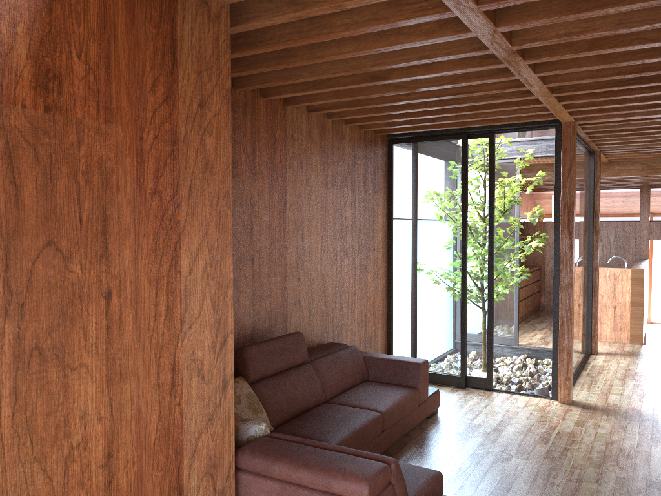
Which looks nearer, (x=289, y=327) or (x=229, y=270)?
(x=229, y=270)

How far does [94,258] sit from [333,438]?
1877 mm

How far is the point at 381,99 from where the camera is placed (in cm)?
392

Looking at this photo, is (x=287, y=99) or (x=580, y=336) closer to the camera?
(x=287, y=99)

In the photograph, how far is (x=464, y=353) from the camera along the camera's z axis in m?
5.13

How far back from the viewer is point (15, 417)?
1.48m

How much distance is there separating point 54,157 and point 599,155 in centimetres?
615

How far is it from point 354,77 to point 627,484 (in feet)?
9.22

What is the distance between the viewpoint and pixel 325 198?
14.6 feet

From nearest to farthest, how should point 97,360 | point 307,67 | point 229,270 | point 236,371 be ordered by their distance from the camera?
point 97,360 → point 229,270 → point 307,67 → point 236,371

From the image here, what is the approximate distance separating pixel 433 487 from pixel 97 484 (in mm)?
1494

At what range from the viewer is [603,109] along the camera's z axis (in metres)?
4.26

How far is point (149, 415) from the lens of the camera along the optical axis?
6.13 feet

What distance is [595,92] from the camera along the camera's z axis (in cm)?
377

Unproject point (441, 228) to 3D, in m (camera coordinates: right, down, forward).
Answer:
(0.92, -0.21, 5.21)

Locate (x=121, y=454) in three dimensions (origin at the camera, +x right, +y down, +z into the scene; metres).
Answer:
(-0.68, 0.63, 1.77)

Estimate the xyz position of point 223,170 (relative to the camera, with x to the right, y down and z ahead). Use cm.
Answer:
(-44, -31, 216)

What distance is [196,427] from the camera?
2.06 metres

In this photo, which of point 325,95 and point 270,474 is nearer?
point 270,474

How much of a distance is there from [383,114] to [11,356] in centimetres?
330

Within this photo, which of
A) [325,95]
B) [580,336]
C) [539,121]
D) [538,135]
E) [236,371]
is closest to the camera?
[236,371]

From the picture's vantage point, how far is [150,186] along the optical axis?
185 cm

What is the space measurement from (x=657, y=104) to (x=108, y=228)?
391 centimetres
